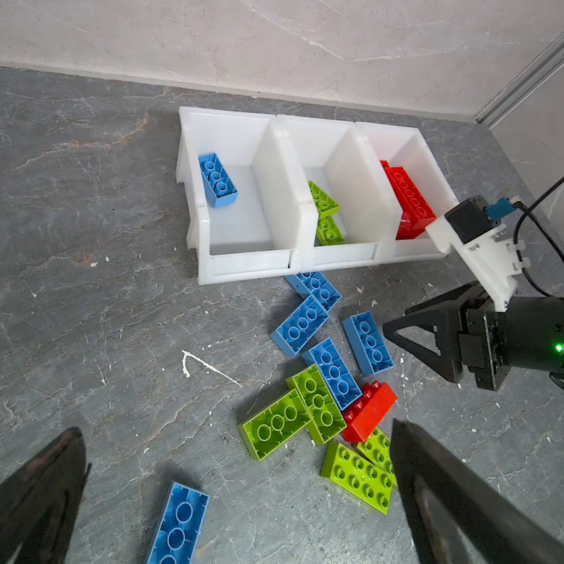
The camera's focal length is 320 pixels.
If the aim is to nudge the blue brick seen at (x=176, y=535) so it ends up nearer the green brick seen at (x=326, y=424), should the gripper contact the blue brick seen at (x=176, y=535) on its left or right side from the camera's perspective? left
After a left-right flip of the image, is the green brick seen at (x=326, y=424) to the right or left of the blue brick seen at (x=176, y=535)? left
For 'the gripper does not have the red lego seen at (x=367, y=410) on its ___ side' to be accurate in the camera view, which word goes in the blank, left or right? left
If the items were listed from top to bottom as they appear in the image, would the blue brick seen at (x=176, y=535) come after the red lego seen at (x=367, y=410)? yes
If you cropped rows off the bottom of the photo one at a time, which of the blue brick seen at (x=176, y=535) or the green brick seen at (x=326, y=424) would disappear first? the blue brick
